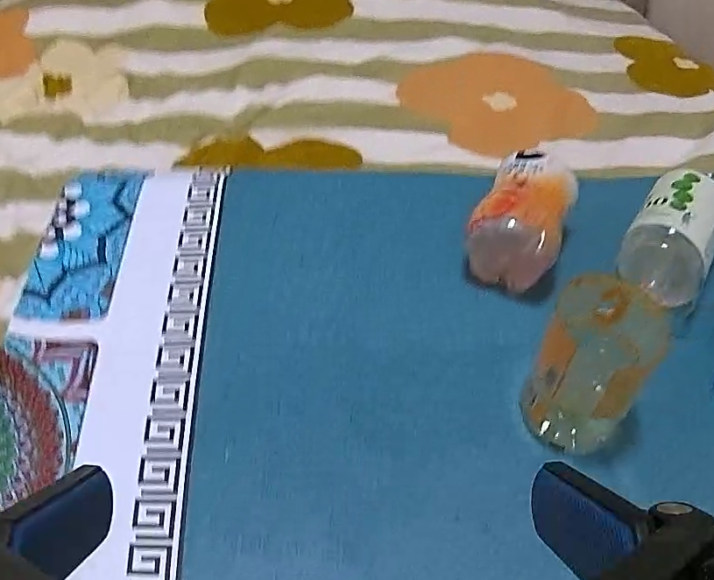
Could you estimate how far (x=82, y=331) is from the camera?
37.7 centimetres

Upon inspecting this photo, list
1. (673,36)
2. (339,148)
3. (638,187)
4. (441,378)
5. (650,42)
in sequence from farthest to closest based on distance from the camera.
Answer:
1. (673,36)
2. (650,42)
3. (339,148)
4. (638,187)
5. (441,378)

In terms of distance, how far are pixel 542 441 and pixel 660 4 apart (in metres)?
1.41

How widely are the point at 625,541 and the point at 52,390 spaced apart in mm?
333

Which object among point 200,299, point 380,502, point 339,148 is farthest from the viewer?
point 339,148

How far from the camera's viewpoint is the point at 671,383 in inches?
14.48

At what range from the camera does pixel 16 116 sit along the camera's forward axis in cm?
85.7

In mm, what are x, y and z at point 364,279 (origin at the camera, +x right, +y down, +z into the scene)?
(5, -7, 417)

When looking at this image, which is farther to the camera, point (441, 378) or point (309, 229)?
point (309, 229)

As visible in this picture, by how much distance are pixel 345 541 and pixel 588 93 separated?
2.811 ft

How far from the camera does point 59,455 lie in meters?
0.32

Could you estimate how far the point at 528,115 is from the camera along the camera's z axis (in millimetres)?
894

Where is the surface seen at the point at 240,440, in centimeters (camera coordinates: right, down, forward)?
(-6.1, 7.9, 33.5)

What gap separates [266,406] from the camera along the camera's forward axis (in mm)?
349

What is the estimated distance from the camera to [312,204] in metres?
0.47

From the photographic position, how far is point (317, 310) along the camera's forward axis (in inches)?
15.67

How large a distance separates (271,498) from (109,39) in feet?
3.20

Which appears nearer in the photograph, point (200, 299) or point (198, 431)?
point (198, 431)

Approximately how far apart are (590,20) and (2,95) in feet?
3.53

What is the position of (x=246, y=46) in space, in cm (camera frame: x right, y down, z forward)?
(-17.5, -39.6, 100.0)

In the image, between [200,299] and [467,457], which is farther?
[200,299]

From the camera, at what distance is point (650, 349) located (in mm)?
288

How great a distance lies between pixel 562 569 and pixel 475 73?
0.83m
